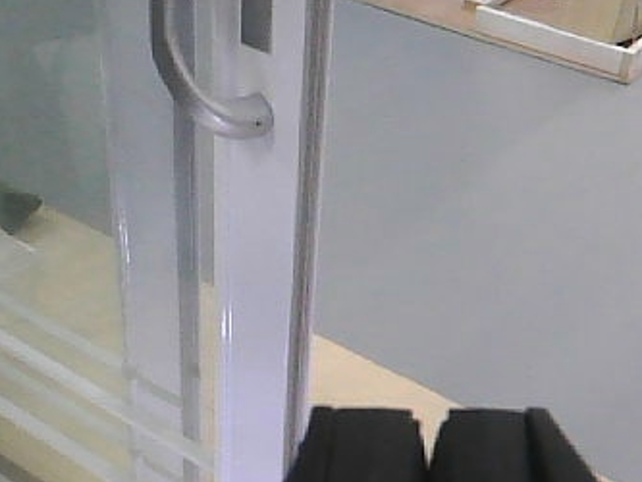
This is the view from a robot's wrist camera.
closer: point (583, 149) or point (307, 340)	point (307, 340)
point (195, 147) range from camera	0.8 meters
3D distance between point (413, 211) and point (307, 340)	1.3 meters
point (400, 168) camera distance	2.3 meters
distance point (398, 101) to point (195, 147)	1.9 meters
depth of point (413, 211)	2.1 meters
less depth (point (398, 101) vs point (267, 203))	point (267, 203)
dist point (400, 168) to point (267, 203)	1.6 meters
